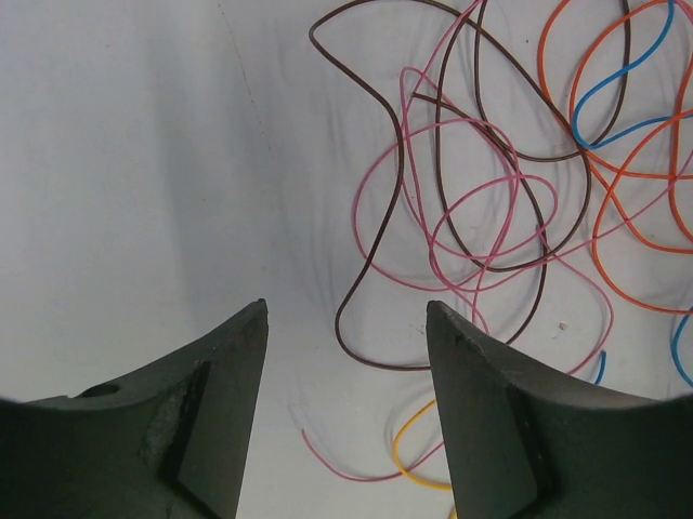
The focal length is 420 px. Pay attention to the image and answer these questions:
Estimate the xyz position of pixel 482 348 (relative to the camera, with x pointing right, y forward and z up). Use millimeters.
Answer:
(32, 101, -21)

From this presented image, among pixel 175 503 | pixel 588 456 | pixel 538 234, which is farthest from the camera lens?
pixel 538 234

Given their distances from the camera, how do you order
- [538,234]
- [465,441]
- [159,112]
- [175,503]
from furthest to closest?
[538,234] → [159,112] → [465,441] → [175,503]

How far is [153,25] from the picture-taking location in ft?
0.572

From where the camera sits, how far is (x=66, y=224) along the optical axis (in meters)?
0.181

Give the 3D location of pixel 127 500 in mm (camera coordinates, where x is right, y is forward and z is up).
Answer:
(-34, 63, -36)

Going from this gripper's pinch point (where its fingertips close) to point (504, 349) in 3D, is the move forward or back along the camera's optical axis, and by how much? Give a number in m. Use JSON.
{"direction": "back", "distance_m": 0.048}

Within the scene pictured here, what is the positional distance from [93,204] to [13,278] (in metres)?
0.048

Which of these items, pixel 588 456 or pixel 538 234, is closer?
pixel 588 456

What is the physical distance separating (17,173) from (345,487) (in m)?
0.205

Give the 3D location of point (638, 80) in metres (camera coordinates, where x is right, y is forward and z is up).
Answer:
(0.134, 0.195, 0.085)

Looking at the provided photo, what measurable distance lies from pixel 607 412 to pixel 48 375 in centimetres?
21.9

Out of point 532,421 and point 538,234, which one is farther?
point 538,234

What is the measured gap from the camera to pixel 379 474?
8.16 inches

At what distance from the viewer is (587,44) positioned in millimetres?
191

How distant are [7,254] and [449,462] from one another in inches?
7.71

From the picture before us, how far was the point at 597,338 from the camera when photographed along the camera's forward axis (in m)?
0.209

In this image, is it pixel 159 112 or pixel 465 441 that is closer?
pixel 465 441

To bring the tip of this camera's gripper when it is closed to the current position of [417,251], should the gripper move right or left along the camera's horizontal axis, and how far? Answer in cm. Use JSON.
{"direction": "right", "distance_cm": 3.3}

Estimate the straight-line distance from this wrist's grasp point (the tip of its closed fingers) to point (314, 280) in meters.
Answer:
0.047

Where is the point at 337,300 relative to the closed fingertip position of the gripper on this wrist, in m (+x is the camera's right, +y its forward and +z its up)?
(-0.004, 0.046, 0.001)

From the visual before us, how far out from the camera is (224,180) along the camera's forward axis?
18.4 centimetres

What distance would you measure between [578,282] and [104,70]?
0.234m

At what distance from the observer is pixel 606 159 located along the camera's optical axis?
0.198 meters

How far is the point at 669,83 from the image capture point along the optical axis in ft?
0.644

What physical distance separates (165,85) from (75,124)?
41 mm

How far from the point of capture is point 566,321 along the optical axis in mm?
206
